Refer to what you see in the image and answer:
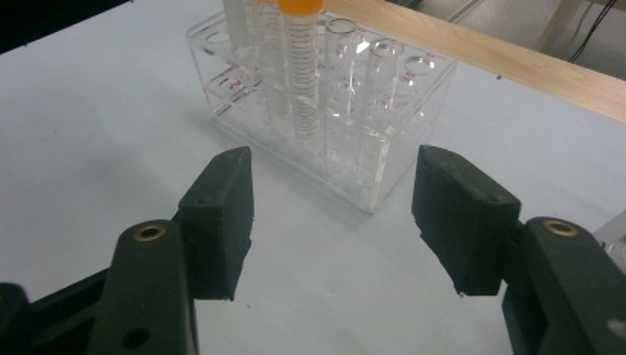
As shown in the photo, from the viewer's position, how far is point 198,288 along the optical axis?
0.257 feet

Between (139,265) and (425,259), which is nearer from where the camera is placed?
(139,265)

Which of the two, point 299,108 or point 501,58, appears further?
point 501,58

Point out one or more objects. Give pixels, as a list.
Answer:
- clear rack (323,107)

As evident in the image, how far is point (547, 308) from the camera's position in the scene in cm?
5.8

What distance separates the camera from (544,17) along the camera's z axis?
5.735 feet

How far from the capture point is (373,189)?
0.642ft

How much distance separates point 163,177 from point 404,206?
6.62 inches

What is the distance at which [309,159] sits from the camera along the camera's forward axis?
0.749 feet

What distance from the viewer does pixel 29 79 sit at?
302 millimetres

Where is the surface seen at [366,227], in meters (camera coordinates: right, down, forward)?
(0.034, 0.032, 0.210)

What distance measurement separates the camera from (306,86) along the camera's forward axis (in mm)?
184

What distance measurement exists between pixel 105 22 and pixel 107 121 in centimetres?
17.5

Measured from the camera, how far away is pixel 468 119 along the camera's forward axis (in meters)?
0.267

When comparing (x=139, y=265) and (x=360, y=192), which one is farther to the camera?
(x=360, y=192)

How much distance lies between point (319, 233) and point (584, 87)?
12.22 inches

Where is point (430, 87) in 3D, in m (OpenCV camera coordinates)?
(0.064, -0.049, 0.180)

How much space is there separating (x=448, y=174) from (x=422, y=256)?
0.410 ft
